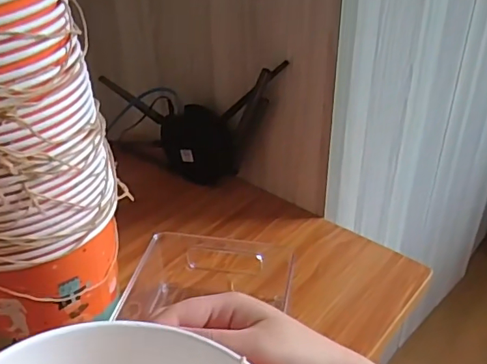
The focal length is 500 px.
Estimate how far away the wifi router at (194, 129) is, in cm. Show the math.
Edges: (99, 80), (288, 64)
True size: about 27.3 cm
Apparent size = sqrt((288 - 99)^2 + (80 - 64)^2) = 190 px
Distance = focal length * true size / apparent size = 500 * 27.3 / 190 = 71.8 cm
